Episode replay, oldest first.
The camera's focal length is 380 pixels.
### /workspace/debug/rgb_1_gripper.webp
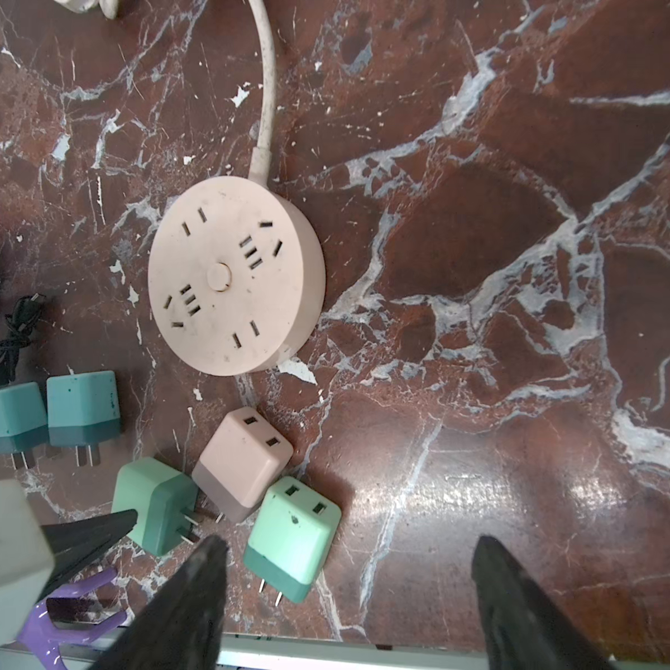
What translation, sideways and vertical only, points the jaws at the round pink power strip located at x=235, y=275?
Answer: Left: 5.6 centimeters, up: 2.5 centimeters
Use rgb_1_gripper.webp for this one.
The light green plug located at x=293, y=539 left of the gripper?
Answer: Yes
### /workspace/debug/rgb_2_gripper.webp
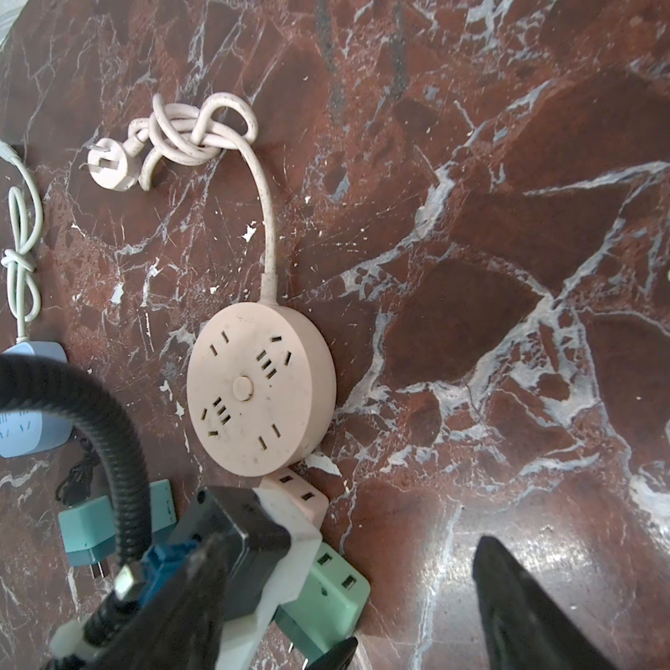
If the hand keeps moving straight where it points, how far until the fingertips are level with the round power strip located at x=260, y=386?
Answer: 13.0 centimeters
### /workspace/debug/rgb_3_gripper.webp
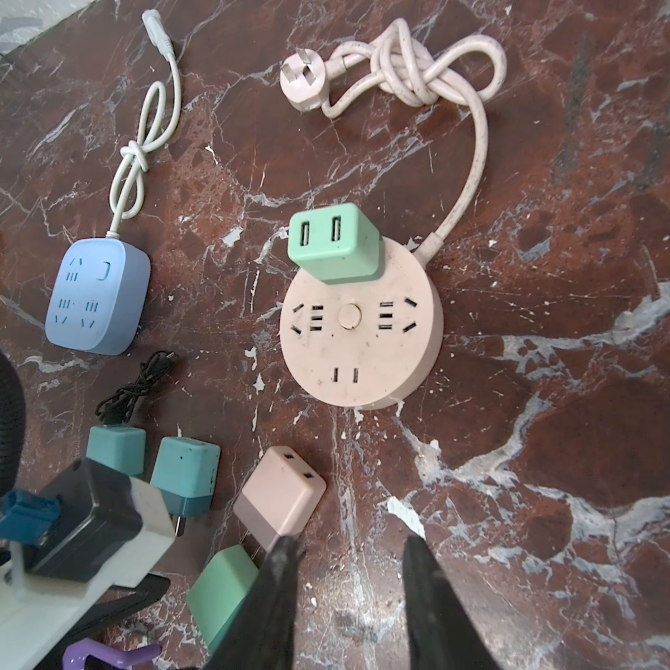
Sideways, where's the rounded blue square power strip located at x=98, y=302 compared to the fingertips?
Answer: Left: 21.2 centimeters
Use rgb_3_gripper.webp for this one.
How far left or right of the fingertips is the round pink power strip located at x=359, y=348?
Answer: Right: 1.1 centimeters
